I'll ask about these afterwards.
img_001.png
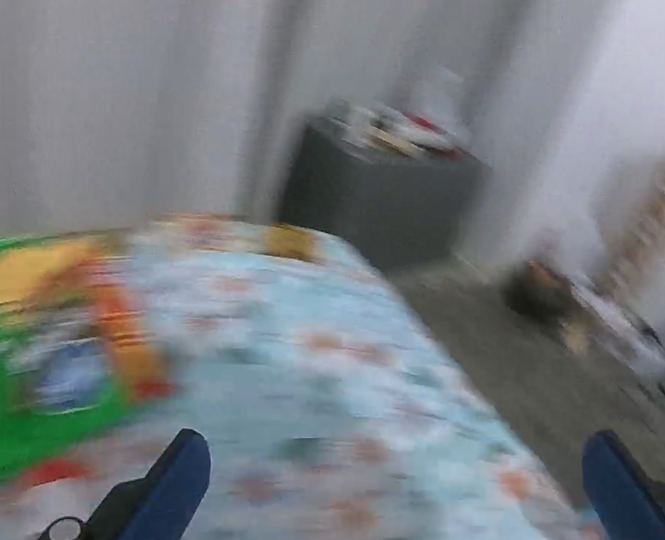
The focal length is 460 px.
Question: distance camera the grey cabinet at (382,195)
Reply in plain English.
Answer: Relative to the camera, the grey cabinet at (382,195) sits at a depth of 1.225 m.

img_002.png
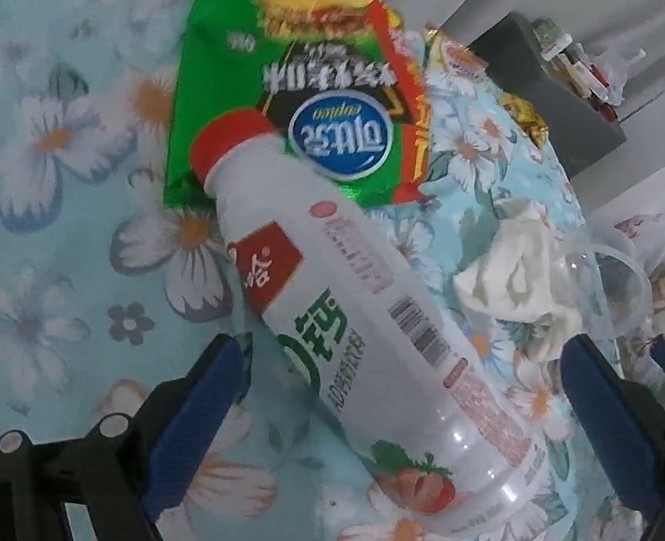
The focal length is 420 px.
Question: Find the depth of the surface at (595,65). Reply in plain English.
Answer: The range from the camera to the surface at (595,65) is 1.089 m.

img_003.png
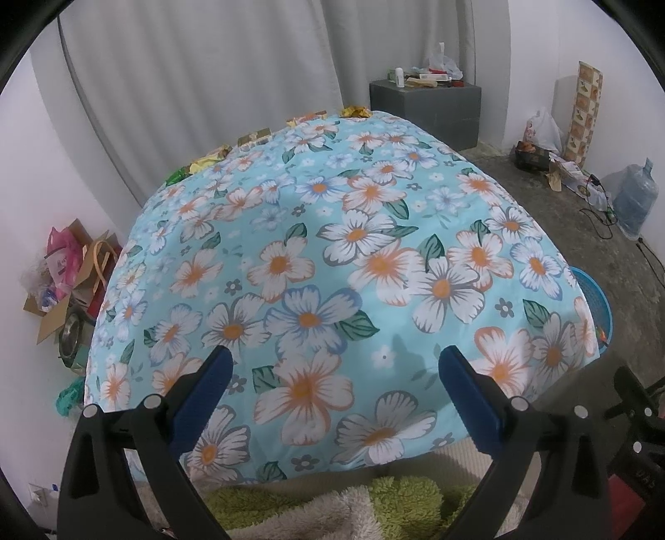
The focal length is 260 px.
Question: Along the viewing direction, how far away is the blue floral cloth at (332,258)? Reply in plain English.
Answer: From where the picture was taken, the blue floral cloth at (332,258) is about 0.217 m away.

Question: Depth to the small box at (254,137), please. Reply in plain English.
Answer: Relative to the camera, the small box at (254,137) sits at a depth of 0.443 m.

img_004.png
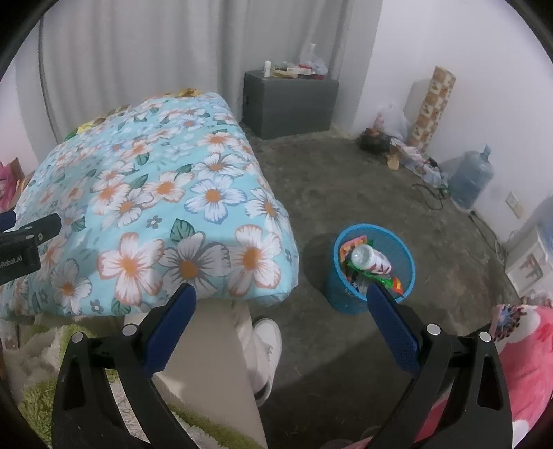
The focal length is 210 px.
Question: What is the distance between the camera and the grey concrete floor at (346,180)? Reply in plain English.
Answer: The grey concrete floor at (346,180) is at a depth of 1.017 m.

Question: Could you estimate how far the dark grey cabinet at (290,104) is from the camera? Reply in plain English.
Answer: Relative to the camera, the dark grey cabinet at (290,104) sits at a depth of 1.087 m.

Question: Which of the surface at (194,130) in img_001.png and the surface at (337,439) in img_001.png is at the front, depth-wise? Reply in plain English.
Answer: Weighing the surface at (194,130) in img_001.png against the surface at (337,439) in img_001.png for camera distance, the nearer is the surface at (337,439) in img_001.png.

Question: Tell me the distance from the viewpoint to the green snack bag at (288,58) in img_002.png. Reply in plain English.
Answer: The range from the camera to the green snack bag at (288,58) in img_002.png is 0.229 m.

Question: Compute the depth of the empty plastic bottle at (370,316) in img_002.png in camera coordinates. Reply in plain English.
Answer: The z-distance from the camera to the empty plastic bottle at (370,316) in img_002.png is 0.131 m.

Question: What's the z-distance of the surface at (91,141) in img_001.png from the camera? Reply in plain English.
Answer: The surface at (91,141) in img_001.png appears at a camera distance of 0.998 m.

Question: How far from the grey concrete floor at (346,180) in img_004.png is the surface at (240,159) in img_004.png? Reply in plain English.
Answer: Going straight from the surface at (240,159) in img_004.png to the grey concrete floor at (346,180) in img_004.png covers 0.838 m.

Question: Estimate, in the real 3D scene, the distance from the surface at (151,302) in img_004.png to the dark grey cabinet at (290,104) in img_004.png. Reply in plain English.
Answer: The Euclidean distance from the surface at (151,302) in img_004.png to the dark grey cabinet at (290,104) in img_004.png measures 1.240 m.

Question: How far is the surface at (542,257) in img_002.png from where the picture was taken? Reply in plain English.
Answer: The distance from the camera to the surface at (542,257) in img_002.png is 0.242 m.

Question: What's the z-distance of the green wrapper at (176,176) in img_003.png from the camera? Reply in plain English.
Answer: Relative to the camera, the green wrapper at (176,176) in img_003.png sits at a depth of 0.447 m.

